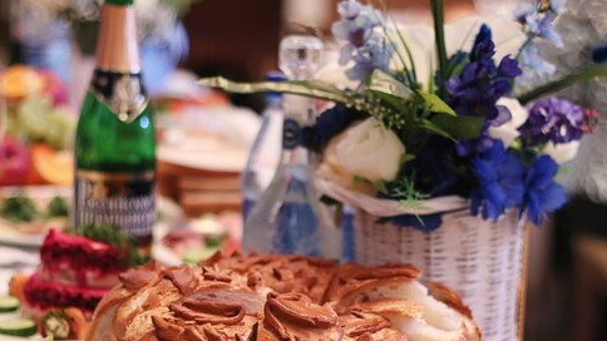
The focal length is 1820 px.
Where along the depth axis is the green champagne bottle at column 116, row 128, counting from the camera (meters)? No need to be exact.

roughly 1.8 m

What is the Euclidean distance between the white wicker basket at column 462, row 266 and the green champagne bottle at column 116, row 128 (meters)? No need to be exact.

roughly 0.4 m

